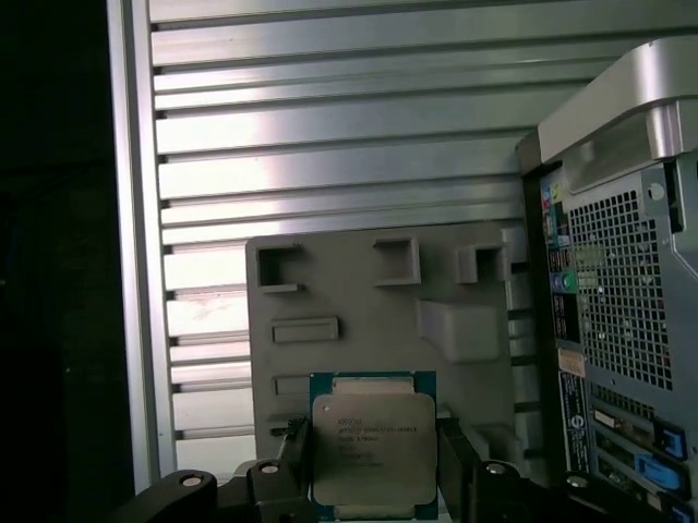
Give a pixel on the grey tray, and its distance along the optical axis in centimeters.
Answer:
[360,306], 36.5 centimeters

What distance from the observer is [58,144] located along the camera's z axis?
1193 millimetres

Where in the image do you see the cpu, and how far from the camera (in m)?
(373, 436), 0.149 m

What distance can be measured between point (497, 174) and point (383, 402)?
0.284 m

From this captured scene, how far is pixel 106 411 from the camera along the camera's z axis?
1178 millimetres

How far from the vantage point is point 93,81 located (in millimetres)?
1194

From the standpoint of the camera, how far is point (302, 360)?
1.187 ft

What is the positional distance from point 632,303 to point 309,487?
0.219 m

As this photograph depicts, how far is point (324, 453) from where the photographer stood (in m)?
0.149

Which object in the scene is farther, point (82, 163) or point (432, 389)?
point (82, 163)

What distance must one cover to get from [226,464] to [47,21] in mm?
1409

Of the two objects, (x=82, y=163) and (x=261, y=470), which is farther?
(x=82, y=163)

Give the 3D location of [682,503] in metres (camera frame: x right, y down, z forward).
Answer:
(0.175, 0.124, 0.224)

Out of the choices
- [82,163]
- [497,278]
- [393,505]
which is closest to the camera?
[393,505]

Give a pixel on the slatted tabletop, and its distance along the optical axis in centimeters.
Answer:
(328,142), 37.7 centimeters

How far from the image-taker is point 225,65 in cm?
38.0

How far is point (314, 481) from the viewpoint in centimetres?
14.8

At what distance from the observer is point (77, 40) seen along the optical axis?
1201 mm

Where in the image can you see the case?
(623, 272)

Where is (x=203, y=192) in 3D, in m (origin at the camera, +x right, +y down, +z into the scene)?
(-0.125, -0.064, 0.376)

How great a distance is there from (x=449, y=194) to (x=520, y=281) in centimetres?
9.7
